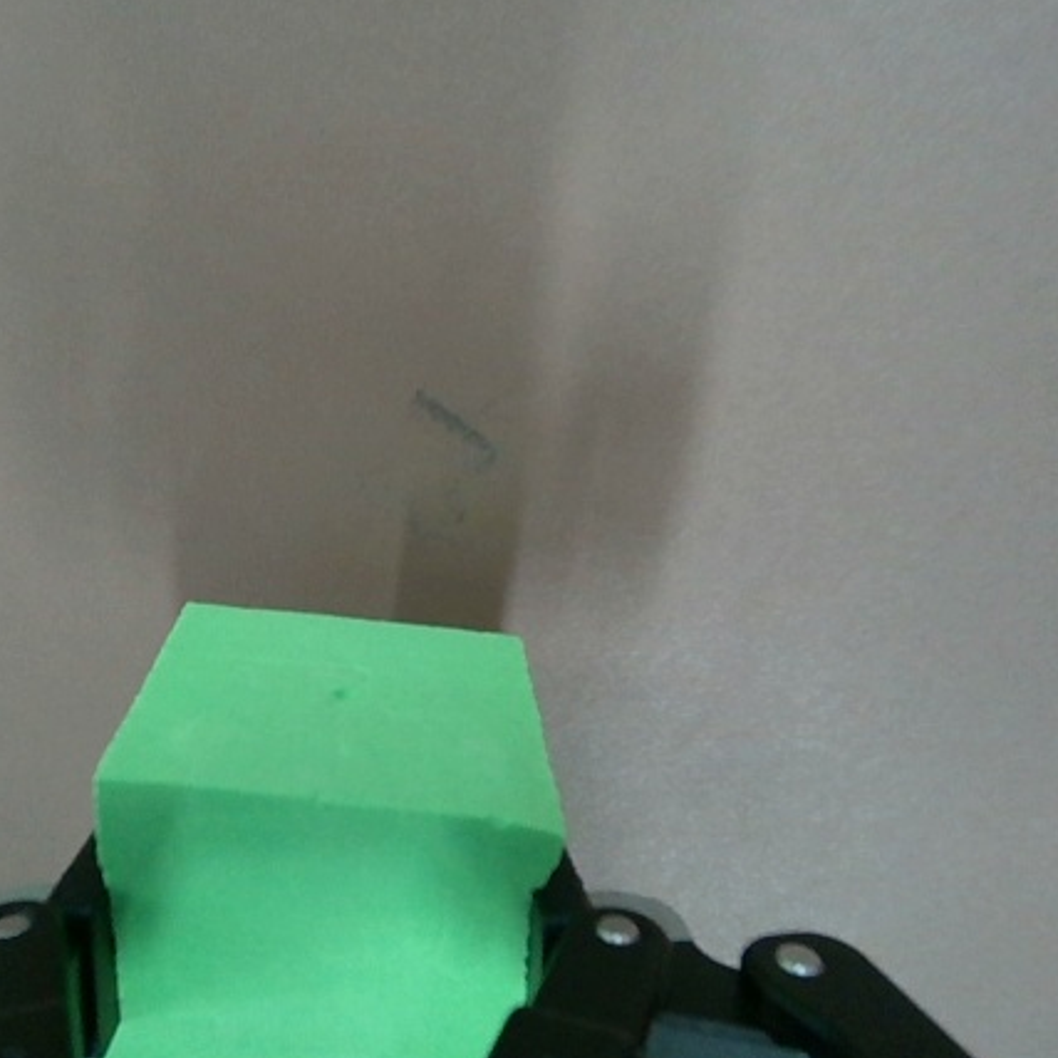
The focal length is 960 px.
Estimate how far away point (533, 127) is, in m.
0.173
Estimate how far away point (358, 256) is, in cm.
18.4
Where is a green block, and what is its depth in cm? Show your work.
Location: (330, 833)
Endpoints: (99, 849), (559, 856)
Span in pixels = √((559 − 99)² + (856 − 849)²) = 460 px
True span ≈ 6.0 cm
Distance from the camera = focal length × true span / span in pixels = 960 × 6.0 / 460 = 12.5 cm
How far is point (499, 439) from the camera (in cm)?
18.7
